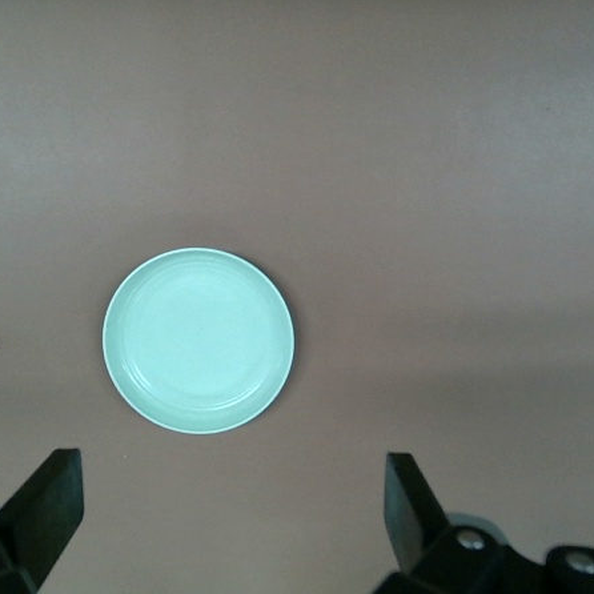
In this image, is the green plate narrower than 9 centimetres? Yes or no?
No
